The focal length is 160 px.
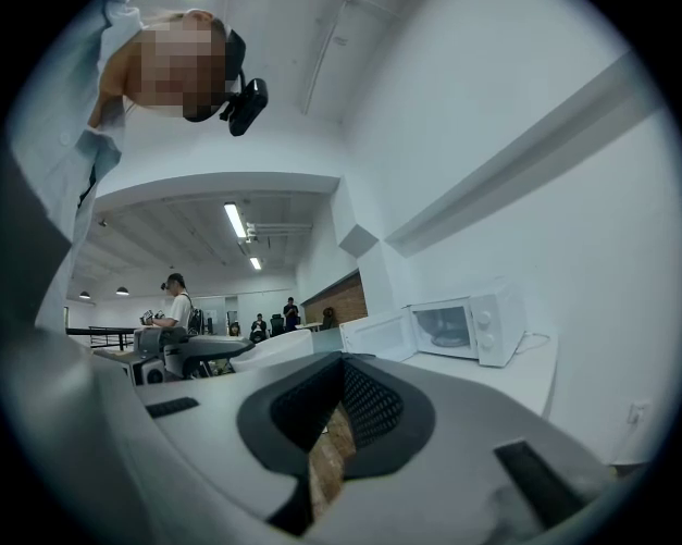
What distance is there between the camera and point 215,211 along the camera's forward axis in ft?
8.548

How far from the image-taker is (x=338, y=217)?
135.1 centimetres

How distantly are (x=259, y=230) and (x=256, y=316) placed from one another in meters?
3.010

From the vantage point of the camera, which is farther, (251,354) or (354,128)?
(354,128)

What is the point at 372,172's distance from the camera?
1.115 meters

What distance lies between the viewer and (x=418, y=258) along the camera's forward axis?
1013 millimetres

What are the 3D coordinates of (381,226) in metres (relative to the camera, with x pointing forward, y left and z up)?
(1.103, -0.280, 0.318)

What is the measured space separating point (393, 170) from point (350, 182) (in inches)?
14.19

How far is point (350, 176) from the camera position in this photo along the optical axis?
46.60 inches

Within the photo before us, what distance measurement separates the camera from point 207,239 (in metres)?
3.383

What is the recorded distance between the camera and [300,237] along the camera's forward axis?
12.612 ft

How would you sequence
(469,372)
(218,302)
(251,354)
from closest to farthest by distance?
1. (251,354)
2. (469,372)
3. (218,302)

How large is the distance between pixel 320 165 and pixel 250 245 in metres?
3.174

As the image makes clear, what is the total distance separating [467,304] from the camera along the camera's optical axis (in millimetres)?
485

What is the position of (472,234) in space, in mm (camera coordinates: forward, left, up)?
(665, -640, 186)

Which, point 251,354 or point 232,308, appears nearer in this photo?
point 251,354

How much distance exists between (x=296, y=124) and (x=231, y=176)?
871 mm

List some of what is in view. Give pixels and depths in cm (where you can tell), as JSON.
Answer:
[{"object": "bowl", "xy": [277, 350]}, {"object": "microwave", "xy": [469, 323], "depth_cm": 47.8}]
